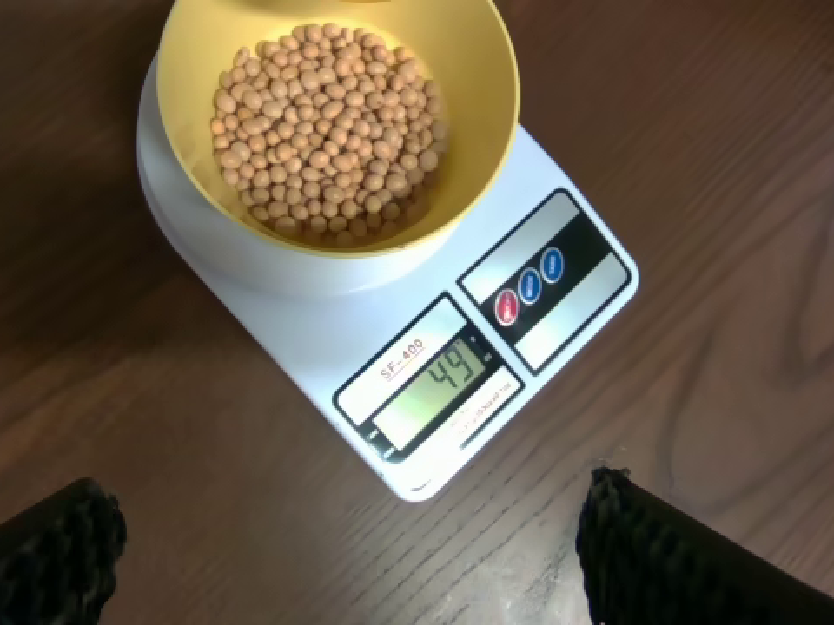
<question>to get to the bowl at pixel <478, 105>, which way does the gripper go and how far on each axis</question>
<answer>It's 4.6 cm right, 5.0 cm up and 14.8 cm forward.</answer>
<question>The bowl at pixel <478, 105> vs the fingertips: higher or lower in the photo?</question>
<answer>In the photo, the bowl at pixel <478, 105> appears higher than the fingertips.</answer>
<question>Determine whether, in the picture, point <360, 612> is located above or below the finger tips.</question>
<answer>Point <360, 612> appears below the finger tips in the picture.</answer>
